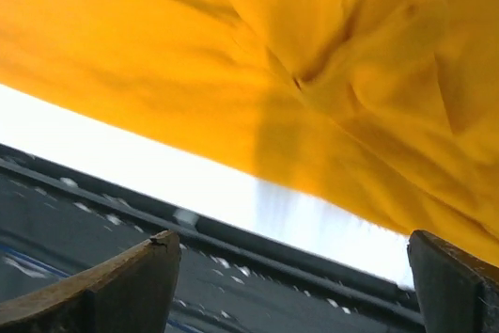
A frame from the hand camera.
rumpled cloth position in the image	(420,83)
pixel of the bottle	not in this picture
